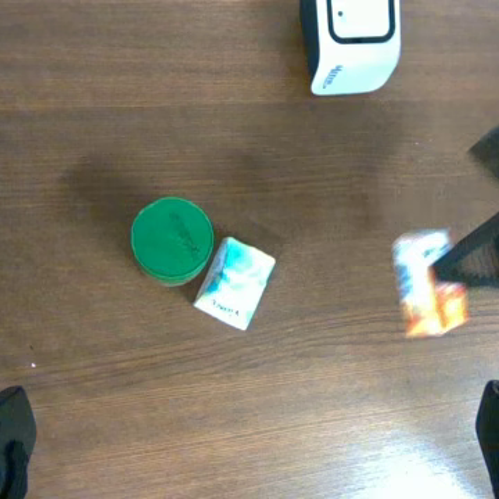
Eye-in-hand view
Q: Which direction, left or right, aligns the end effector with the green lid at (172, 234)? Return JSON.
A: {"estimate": "left"}
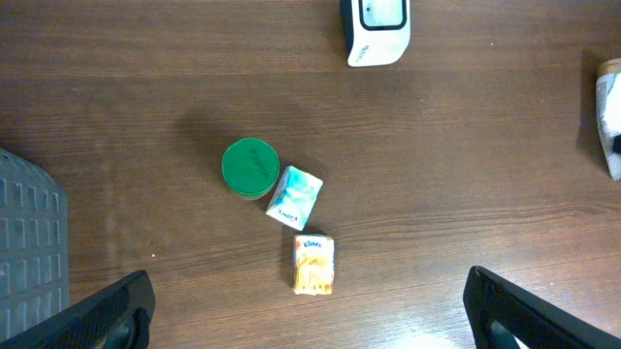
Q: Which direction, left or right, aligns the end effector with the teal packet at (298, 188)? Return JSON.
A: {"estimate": "left"}
